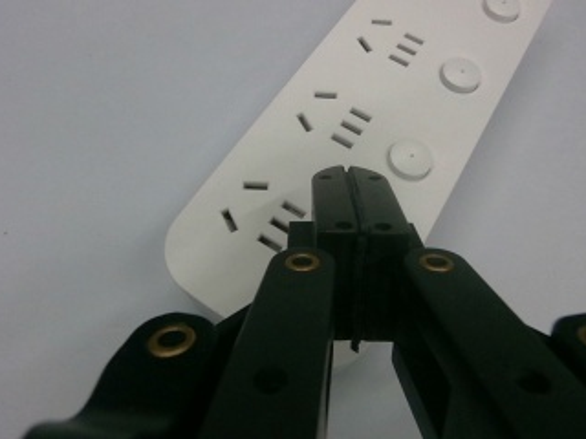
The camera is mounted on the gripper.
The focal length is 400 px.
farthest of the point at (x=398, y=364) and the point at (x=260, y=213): The point at (x=260, y=213).
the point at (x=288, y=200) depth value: 12.7 cm.
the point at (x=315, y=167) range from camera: 13.1 cm.
